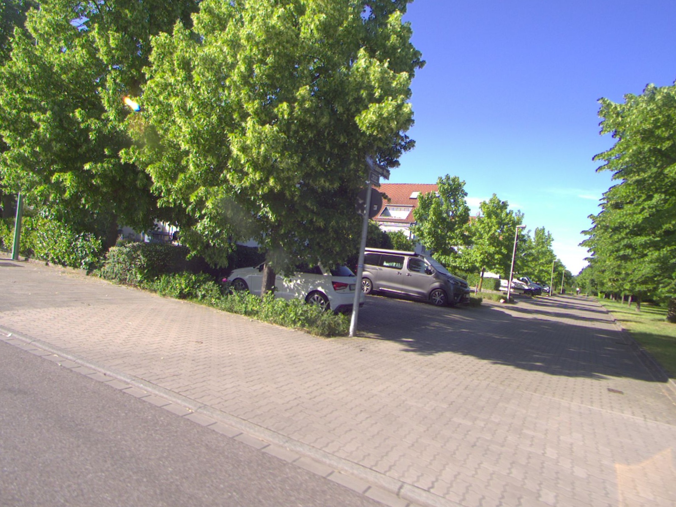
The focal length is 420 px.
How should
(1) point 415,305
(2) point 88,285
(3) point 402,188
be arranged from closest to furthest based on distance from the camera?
1. (2) point 88,285
2. (1) point 415,305
3. (3) point 402,188

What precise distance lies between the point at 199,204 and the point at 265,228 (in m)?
1.45

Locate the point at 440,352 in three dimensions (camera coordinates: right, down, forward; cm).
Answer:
(193, 181, 792)

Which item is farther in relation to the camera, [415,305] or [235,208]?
[415,305]

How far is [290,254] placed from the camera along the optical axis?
28.9 ft

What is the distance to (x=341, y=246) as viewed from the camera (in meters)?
8.94

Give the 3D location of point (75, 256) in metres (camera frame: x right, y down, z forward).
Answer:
(-7.91, 0.09, 12.37)

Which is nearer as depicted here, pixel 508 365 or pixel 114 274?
pixel 508 365

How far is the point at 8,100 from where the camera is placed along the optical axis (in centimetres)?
1002

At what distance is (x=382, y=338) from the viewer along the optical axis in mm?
8398

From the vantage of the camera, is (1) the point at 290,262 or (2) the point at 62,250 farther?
(2) the point at 62,250

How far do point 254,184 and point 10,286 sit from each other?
6220 millimetres

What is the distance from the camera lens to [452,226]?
20483 millimetres

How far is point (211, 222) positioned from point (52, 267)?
7682 mm

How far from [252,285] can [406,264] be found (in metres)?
8.05

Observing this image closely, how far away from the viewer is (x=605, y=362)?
9133mm

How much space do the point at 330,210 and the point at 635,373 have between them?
6854 mm

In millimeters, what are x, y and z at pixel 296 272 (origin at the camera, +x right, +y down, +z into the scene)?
(-1046, 468, 10424)

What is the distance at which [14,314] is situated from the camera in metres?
6.52

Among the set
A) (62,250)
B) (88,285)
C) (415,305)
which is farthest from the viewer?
(415,305)

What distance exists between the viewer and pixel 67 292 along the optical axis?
8.93 m

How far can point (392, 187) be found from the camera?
59.8 meters

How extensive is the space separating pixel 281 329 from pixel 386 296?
11.0m
